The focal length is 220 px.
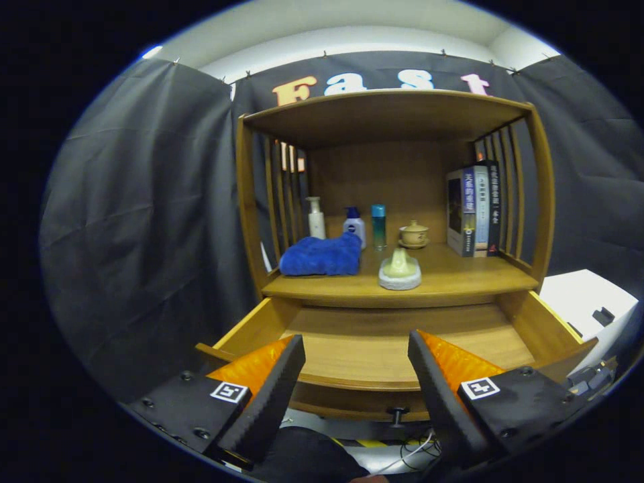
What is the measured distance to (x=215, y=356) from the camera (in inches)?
9.15

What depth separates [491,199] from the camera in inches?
15.98

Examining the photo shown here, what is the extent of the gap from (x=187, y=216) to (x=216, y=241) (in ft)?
0.742

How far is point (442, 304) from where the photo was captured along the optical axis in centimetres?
45.6

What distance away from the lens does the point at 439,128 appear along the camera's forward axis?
0.444m

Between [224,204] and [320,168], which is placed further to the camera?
[224,204]

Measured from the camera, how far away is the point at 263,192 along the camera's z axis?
1246 mm

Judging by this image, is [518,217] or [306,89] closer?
[518,217]

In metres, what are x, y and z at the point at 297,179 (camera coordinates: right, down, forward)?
(-0.076, -0.208, 0.621)

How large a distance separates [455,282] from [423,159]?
0.470 metres

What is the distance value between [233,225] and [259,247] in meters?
0.850

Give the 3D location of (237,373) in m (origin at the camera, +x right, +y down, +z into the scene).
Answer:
(-0.048, 0.077, 0.088)

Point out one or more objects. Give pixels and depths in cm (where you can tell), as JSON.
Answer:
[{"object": "tall teal bottle", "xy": [378, 227], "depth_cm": 61.5}, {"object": "folded blue towel", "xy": [321, 257], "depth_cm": 44.9}, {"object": "white box", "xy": [581, 302]}, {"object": "countertop", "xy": [458, 274], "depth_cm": 37.2}, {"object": "small dark knob", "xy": [398, 416]}, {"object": "wooden cabinet", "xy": [545, 201]}]

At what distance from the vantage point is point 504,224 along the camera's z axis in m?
0.400

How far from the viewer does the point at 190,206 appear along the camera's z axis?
0.928 metres

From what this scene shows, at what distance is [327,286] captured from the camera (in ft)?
1.357

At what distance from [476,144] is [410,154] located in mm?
228

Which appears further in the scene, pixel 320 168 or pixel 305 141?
pixel 320 168
